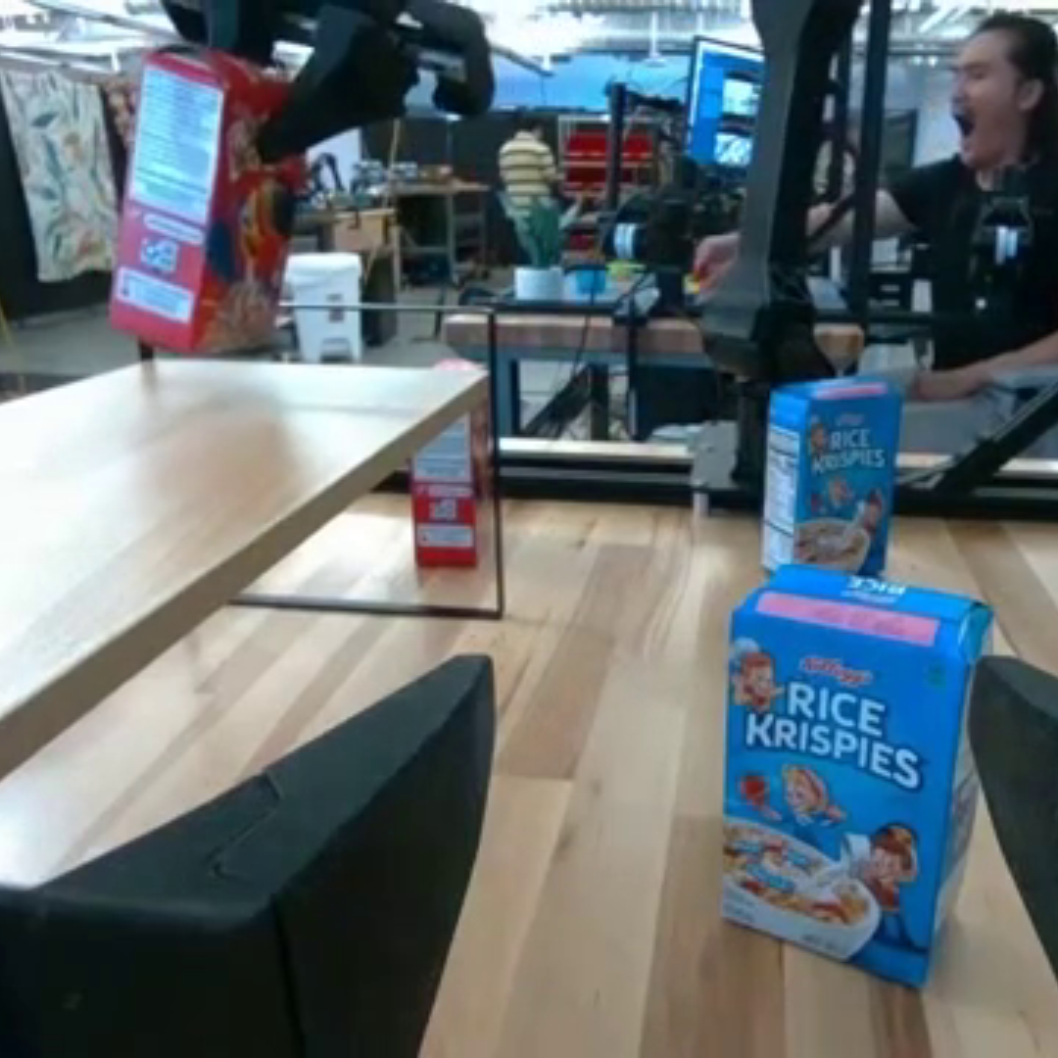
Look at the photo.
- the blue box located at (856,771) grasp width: 7.2 cm
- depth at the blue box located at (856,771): 29.2 cm
